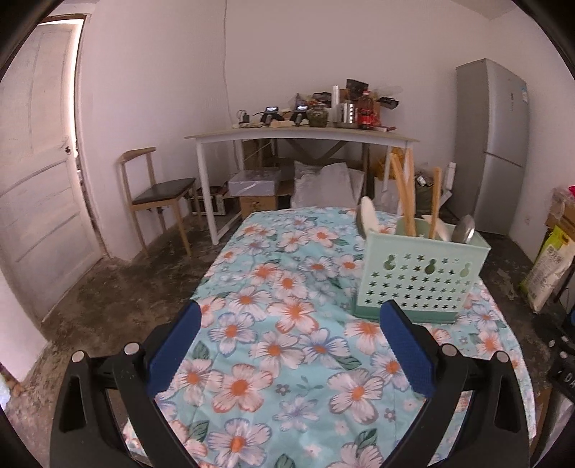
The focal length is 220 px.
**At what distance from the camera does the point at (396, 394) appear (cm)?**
19.3 centimetres from the camera.

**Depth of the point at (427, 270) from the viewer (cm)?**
Maybe 25.0 centimetres.

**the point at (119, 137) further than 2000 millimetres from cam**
No.

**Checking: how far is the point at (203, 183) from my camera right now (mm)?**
Close to 1238 millimetres.

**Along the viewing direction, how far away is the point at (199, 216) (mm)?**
1606 millimetres from the camera.

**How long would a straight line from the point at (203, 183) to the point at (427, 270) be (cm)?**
Roughly 127.2 centimetres.

